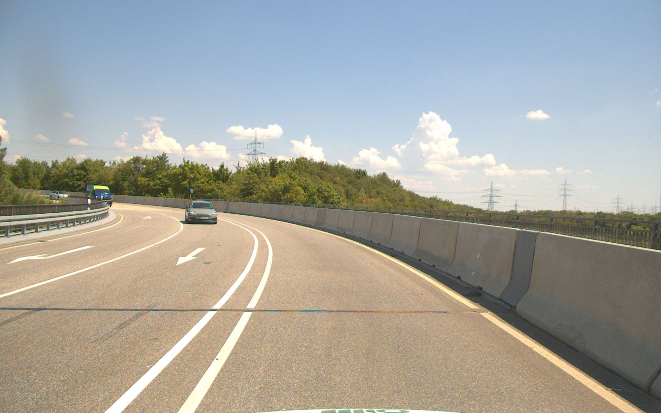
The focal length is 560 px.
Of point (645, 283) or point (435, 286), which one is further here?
point (435, 286)

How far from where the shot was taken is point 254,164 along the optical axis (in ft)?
243

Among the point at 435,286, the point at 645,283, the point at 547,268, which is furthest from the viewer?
the point at 435,286

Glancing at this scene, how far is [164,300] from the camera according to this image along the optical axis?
9.03 meters

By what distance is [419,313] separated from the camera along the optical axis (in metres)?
8.17

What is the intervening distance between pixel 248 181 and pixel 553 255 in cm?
6580

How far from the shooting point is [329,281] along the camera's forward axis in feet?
38.0

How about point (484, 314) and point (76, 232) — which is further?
point (76, 232)

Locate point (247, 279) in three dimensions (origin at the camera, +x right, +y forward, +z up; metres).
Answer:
(-1.84, 11.51, -1.50)

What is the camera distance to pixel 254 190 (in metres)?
73.8

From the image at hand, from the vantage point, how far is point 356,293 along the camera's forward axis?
10.0 metres

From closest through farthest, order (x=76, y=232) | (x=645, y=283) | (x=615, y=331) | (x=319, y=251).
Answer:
(x=645, y=283), (x=615, y=331), (x=319, y=251), (x=76, y=232)

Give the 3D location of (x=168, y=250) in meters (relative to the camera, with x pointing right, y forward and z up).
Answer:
(-5.32, 17.68, -1.44)

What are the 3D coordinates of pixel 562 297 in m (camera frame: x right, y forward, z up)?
(2.96, 7.25, -1.17)

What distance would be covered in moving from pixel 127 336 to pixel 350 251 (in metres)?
12.8

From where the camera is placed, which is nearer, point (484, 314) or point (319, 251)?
point (484, 314)

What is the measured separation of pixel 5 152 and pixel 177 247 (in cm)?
5896

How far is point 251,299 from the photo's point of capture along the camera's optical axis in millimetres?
9094

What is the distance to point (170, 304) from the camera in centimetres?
857

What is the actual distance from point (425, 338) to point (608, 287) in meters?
2.10

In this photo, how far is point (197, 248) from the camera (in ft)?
61.4

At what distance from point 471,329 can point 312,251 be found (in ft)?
36.7

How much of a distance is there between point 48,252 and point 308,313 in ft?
38.5
